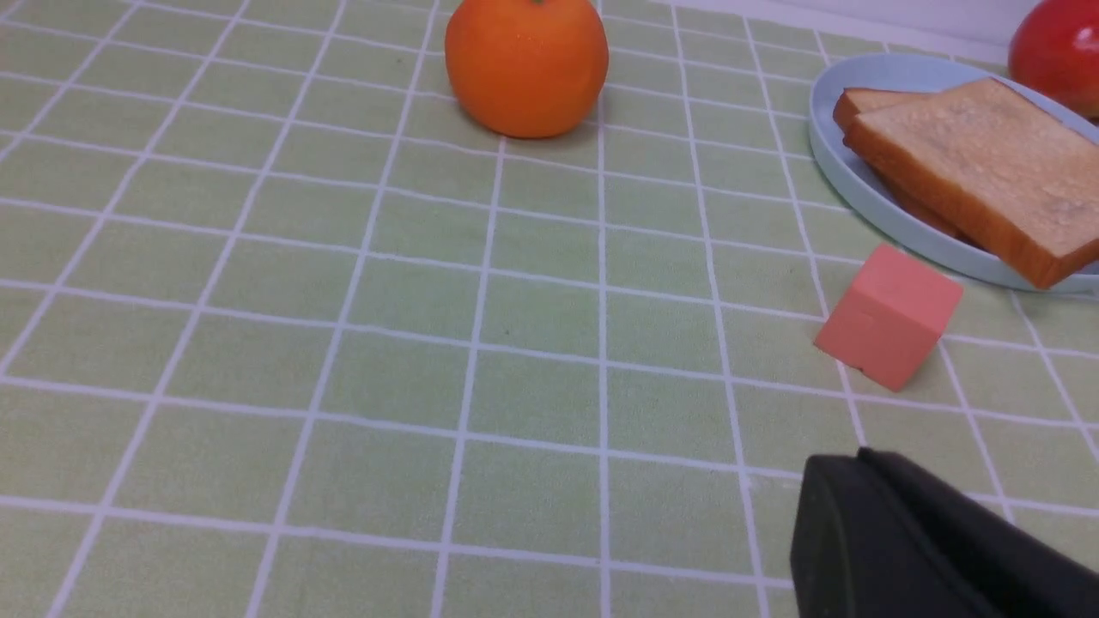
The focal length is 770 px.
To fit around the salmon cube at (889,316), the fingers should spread 3.6 cm.
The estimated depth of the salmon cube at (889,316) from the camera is 28.3 cm.
